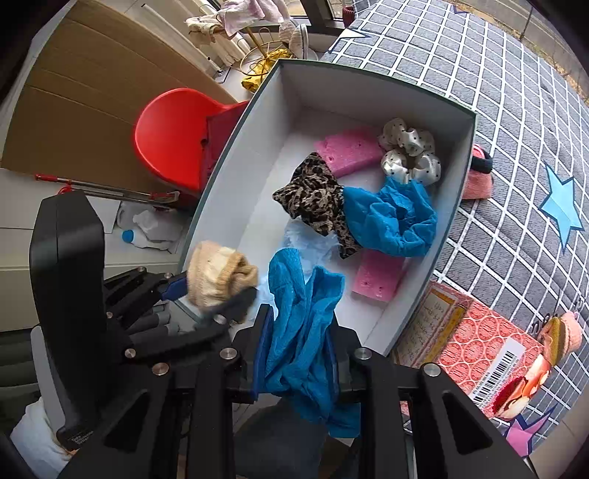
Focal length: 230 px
Find a blue cloth and give the pixel.
(302, 331)
How far are pixel (326, 103) and pixel (352, 94) from each other? (Unit: centimeters) Reply in plain English.
Looks like 5.1 cm.
What depth would a depth sensor at the camera report for pixel (485, 237)? (Unit: centimeters) Reply in plain English.
Around 20.2 cm.
